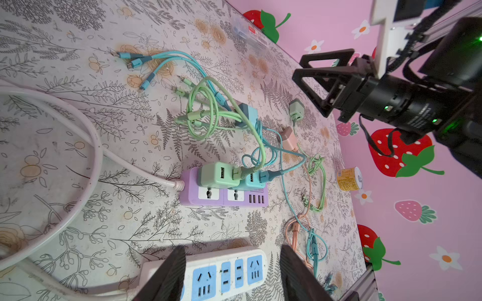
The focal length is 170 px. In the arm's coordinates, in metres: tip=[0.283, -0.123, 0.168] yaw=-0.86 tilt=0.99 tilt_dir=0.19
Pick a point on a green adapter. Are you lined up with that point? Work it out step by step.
Green adapter: at (219, 173)
Where the gripper would land if lowered vertically: (154, 238)
Offset right in the picture ≈ 0.043 m
Offset up in the picture ≈ 0.068 m
Picture right, in the arm's axes = (cos(yaw), sin(yaw)) = (cos(-0.86), sin(-0.86)) = (0.652, -0.758)
Picture up, in the arm's axes = (-sin(yaw), cos(yaw)) = (0.758, 0.652)
Move = offset right · picture right + offset up · picture up = 0.043 · (0.652, -0.758) + 0.068 · (0.758, 0.652) = (0.080, 0.012) m
Goal = tip + move = (0.283, -0.123) + (0.080, 0.012) = (0.363, -0.111) m
Distance to move = √(0.080² + 0.012²) = 0.081 m
Lined up (within 0.02 m)? 0.081 ≥ 0.02, so no
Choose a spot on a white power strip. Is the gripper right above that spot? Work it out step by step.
White power strip: at (226, 273)
Where the gripper would land if lowered vertically: (154, 238)
Offset right in the picture ≈ 0.094 m
Offset up in the picture ≈ -0.045 m
Picture right, in the arm's axes = (cos(yaw), sin(yaw)) = (cos(-0.86), sin(-0.86)) = (0.652, -0.758)
Picture up, in the arm's axes = (-sin(yaw), cos(yaw)) = (0.758, 0.652)
Move = offset right · picture right + offset up · picture up = 0.094 · (0.652, -0.758) + (-0.045) · (0.758, 0.652) = (0.027, -0.101) m
Goal = tip + move = (0.283, -0.123) + (0.027, -0.101) = (0.310, -0.224) m
Distance to move = √(0.027² + (-0.101)²) = 0.105 m
Lined up (within 0.02 m)? 0.105 ≥ 0.02, so no
